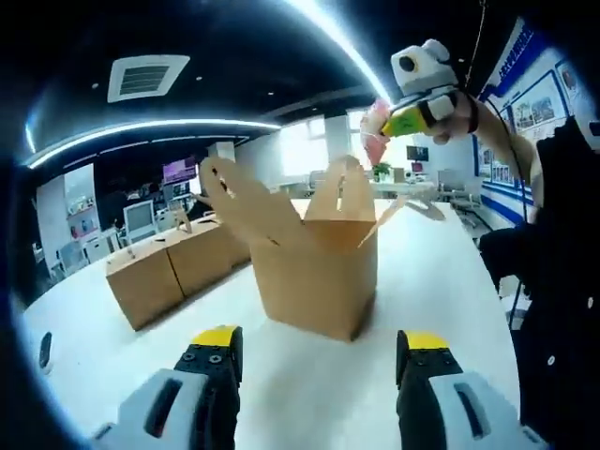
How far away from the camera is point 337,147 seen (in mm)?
4409

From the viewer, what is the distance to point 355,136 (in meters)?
4.120

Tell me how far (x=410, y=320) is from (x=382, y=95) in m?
4.084

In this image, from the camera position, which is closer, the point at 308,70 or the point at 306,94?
the point at 308,70

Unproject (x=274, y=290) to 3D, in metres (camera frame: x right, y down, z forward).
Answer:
(-0.036, 0.045, 0.172)

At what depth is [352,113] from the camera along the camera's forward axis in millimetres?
3973

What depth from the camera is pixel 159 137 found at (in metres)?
3.023

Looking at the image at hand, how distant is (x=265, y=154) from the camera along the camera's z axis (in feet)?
17.434

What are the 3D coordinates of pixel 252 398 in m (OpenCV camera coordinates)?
(-0.045, 0.116, 0.105)

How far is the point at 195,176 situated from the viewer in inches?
103.47

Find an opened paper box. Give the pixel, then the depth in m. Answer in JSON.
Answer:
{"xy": [314, 272], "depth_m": 0.143}

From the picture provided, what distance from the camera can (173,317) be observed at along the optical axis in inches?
7.58

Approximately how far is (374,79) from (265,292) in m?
3.480

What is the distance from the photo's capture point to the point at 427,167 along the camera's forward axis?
352.7 cm

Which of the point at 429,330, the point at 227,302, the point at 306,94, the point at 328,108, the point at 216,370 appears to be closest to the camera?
the point at 216,370

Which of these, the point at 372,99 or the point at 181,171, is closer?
the point at 181,171

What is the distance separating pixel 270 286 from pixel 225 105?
4.078m

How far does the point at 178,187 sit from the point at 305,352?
3.380 m

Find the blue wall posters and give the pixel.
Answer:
(536, 101)
